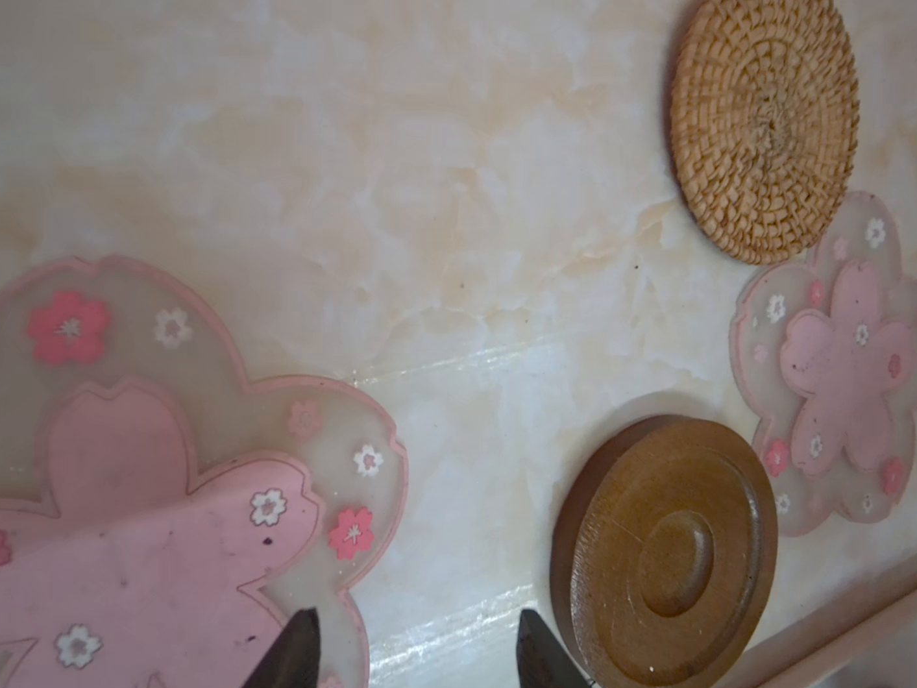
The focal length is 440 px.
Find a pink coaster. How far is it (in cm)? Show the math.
Pixel: (835, 336)
Edges: (813, 247), (882, 518)
Size in the image = sqrt((882 - 813)^2 + (518 - 247)^2) = 280 px
True size: about 14.5 cm
Depth = focal length * true size / size in the image = 440 * 14.5 / 280 = 22.8 cm
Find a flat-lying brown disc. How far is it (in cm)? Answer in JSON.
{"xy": [666, 528], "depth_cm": 17.5}
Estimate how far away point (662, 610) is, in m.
0.178
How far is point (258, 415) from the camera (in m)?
0.126
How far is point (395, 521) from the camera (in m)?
0.142
